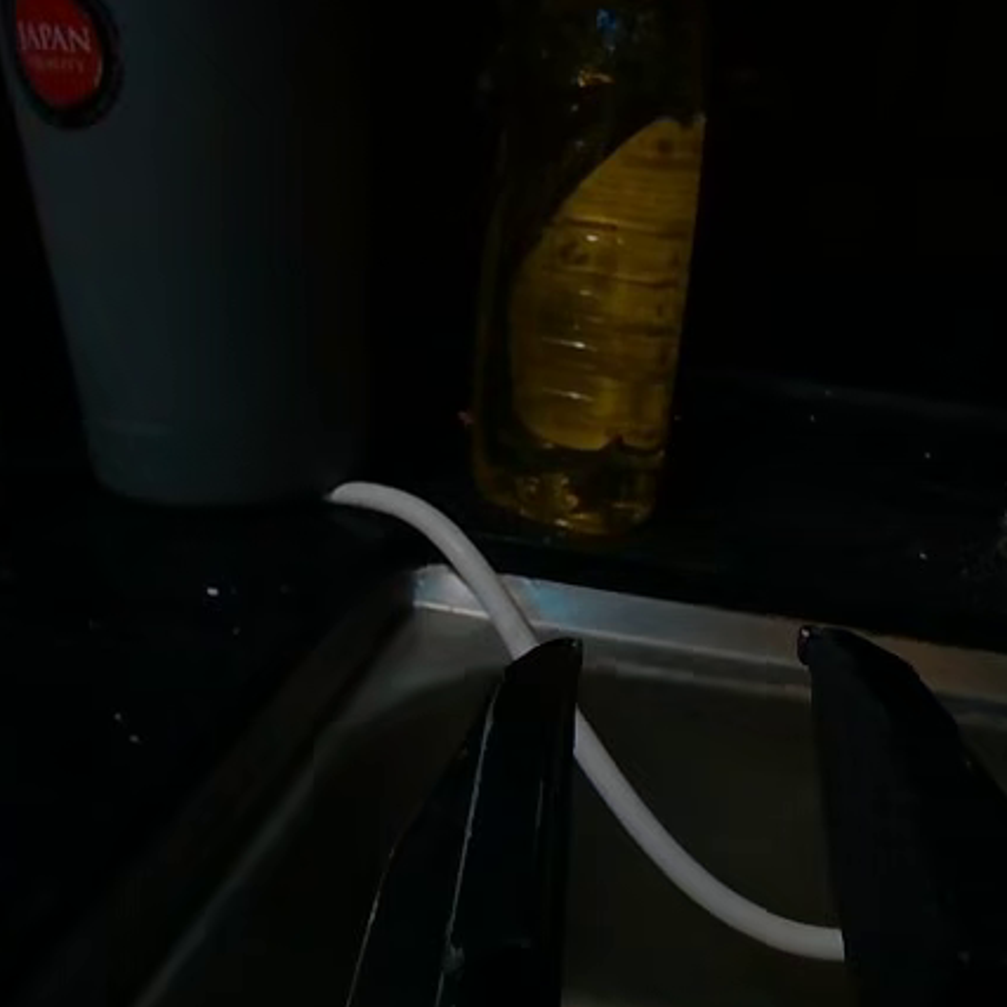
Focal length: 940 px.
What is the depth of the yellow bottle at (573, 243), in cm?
37.6
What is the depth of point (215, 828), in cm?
24.1
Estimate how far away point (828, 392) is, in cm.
42.8
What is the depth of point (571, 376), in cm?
38.1
